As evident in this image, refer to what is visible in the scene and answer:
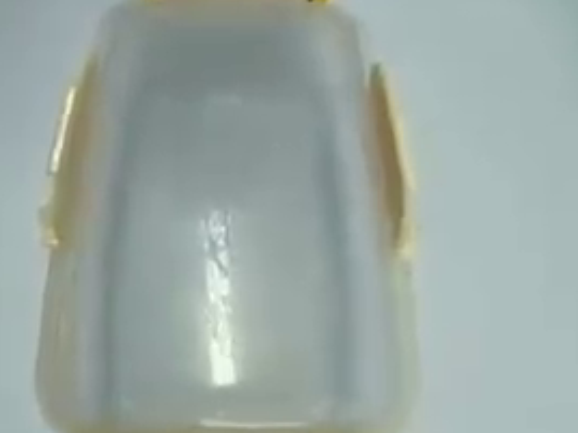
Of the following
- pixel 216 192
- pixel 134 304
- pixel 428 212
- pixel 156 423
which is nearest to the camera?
pixel 156 423

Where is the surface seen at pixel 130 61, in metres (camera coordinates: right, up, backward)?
(-0.082, 0.086, -0.227)

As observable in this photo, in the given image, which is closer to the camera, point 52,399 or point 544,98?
point 52,399

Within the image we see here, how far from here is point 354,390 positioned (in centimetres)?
18.2

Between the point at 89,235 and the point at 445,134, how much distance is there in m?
0.197

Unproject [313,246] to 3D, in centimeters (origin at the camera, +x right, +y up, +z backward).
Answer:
(1.1, -1.3, -20.2)

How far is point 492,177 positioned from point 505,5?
19.4cm

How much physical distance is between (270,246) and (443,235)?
0.299 ft

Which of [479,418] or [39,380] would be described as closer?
[39,380]

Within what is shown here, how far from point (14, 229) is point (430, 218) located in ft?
0.678

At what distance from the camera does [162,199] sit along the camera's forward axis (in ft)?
0.645

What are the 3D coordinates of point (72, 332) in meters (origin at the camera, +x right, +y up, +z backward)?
(-0.087, -0.047, -0.166)

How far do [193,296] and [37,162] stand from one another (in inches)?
4.42

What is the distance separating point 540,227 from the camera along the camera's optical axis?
0.782 feet

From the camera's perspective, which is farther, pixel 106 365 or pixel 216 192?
pixel 216 192

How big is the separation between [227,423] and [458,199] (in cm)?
16.2

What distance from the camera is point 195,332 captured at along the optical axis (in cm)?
17.3

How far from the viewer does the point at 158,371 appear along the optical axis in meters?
0.164

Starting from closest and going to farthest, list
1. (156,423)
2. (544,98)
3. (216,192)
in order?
(156,423) → (216,192) → (544,98)

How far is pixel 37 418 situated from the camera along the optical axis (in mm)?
158

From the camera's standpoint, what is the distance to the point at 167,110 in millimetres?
220

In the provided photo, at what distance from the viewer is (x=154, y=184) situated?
0.200 metres

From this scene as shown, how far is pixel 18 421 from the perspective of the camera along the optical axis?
0.156 metres
